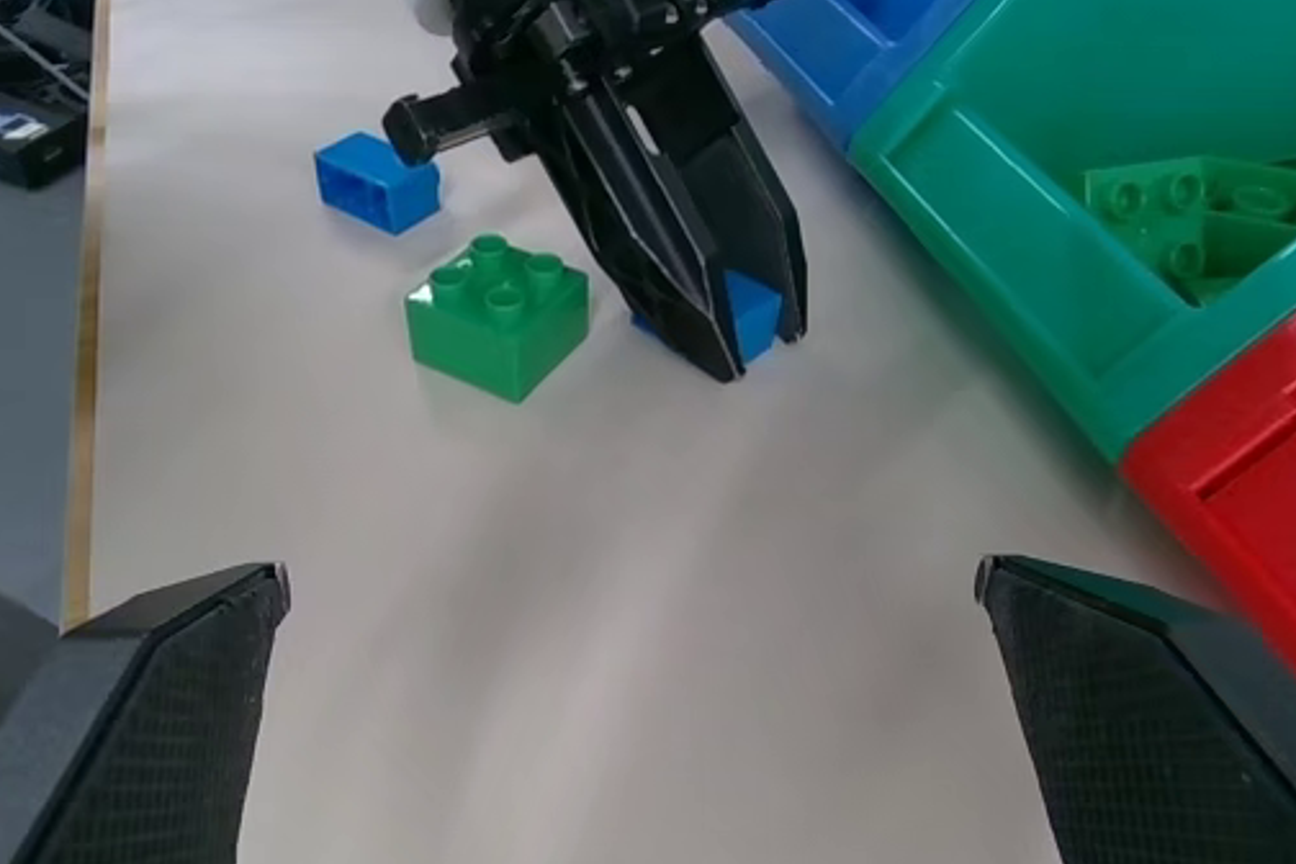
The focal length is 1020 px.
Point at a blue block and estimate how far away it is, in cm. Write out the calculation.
Pixel: (366, 181)
Edge pixels: (317, 153), (436, 213)
Apparent size = sqrt((436 - 317)^2 + (213 - 153)^2) = 133 px
True size: about 3.8 cm
Distance from the camera = focal length * true size / apparent size = 1020 * 3.8 / 133 = 29.1 cm
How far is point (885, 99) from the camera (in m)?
0.254
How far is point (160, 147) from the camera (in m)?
0.327
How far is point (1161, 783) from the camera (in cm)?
7.4
